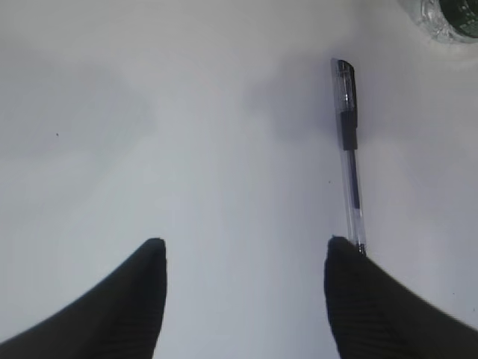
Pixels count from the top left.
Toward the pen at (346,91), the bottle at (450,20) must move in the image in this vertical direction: down.
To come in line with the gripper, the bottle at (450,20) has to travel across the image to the left.
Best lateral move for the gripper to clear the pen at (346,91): left.
